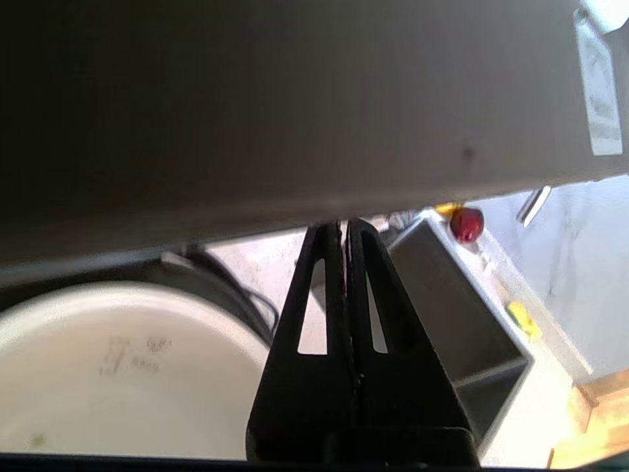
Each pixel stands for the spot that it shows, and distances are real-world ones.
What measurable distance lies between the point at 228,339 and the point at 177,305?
5.2cm

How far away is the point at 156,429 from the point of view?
308 millimetres

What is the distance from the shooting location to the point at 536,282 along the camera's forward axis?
1032mm

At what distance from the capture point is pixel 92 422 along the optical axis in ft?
0.932

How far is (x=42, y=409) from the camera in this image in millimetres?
262

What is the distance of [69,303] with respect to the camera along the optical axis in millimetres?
215

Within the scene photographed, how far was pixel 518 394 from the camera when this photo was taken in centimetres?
83.9

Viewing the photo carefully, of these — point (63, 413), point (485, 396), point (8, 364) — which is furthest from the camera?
point (485, 396)

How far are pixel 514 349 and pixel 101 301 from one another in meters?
0.857

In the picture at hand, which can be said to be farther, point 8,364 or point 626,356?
point 626,356

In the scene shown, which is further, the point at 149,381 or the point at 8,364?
the point at 149,381

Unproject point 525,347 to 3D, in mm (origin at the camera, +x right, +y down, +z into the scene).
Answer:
(438, 231, 895)

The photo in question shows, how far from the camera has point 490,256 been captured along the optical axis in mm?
1042

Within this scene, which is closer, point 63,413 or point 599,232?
point 63,413

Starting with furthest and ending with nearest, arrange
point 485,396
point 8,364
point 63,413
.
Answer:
1. point 485,396
2. point 63,413
3. point 8,364

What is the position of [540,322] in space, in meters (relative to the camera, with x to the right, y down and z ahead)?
(0.528, 0.201, 1.010)

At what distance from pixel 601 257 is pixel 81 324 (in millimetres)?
1027

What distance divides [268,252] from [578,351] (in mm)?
824

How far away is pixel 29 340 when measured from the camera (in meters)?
0.213

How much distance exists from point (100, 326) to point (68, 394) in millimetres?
68

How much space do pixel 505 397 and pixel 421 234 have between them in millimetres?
371

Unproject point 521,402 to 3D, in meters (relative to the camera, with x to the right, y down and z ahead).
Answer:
(0.398, 0.322, 0.830)

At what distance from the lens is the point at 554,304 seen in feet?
3.331
